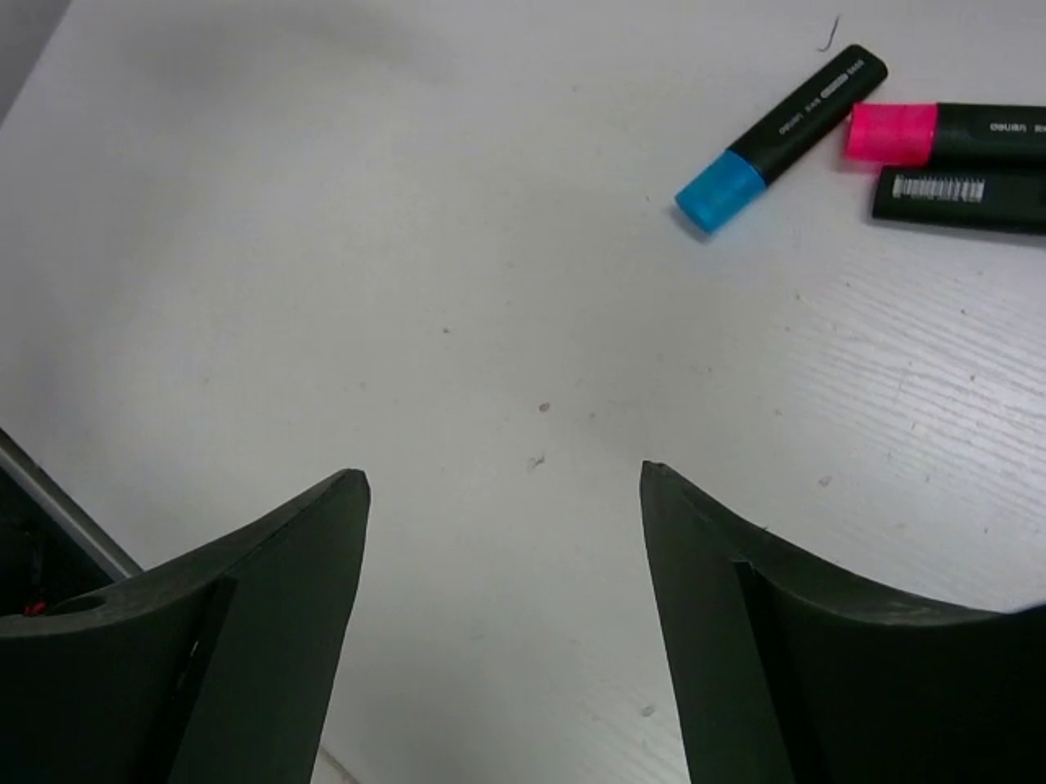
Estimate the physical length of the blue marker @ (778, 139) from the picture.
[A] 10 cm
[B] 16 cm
A
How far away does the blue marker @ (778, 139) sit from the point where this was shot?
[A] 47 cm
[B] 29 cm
B
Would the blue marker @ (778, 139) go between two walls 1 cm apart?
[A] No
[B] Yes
A
